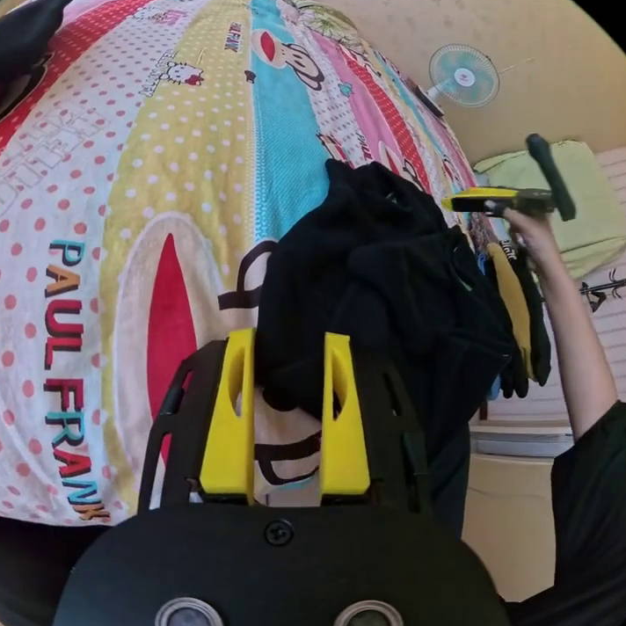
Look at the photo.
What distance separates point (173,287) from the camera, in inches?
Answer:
5.8 inches or so.
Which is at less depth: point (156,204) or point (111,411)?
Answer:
Pretty sure it's point (111,411).
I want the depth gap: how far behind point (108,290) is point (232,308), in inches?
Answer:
Depth difference is 2.0 inches.
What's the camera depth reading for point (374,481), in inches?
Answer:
Around 2.3 inches.
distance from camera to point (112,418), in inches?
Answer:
Somewhere near 4.1 inches.
